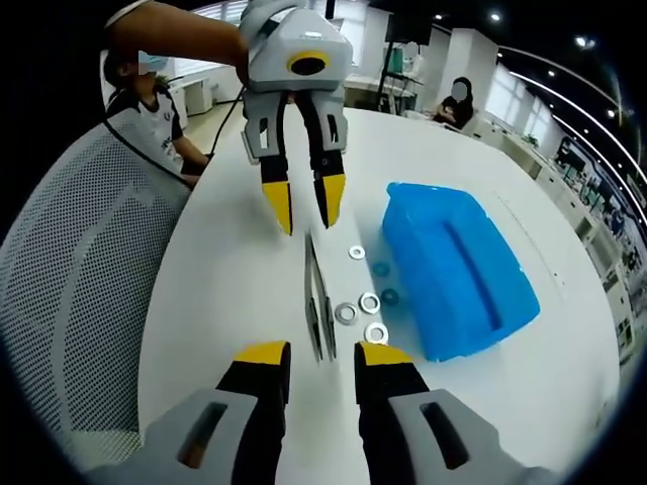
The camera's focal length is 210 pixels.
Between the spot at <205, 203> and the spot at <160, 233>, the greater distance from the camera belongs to the spot at <205, 203>.
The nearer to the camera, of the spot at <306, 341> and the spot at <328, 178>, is the spot at <306, 341>.
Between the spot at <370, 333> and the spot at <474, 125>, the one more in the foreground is the spot at <370, 333>.
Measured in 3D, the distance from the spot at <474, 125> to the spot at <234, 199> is 4.567 m.
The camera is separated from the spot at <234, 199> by 0.237 m.
